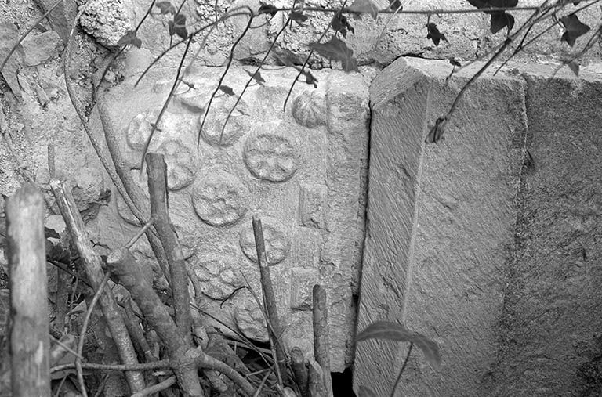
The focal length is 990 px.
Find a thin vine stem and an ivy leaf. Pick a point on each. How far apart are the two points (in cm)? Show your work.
Thin vine stem: pixel (165, 105), depth ≈ 125.0 cm
Ivy leaf: pixel (403, 337), depth ≈ 116.3 cm
Difference across the image ≈ 40.5 cm
Depth difference = 125.0 - 116.3 = 8.7 cm
Total distance = sqrt(difference across the image^2 + depth difference^2) = sqrt(40.5^2 + 8.7^2) = 41.4 cm
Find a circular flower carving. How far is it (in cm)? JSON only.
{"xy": [219, 199], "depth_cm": 159.0}
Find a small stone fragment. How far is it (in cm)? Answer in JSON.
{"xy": [41, 48], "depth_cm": 155.5}
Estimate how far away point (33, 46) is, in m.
1.548
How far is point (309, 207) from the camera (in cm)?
158.3
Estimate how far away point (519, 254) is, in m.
1.500
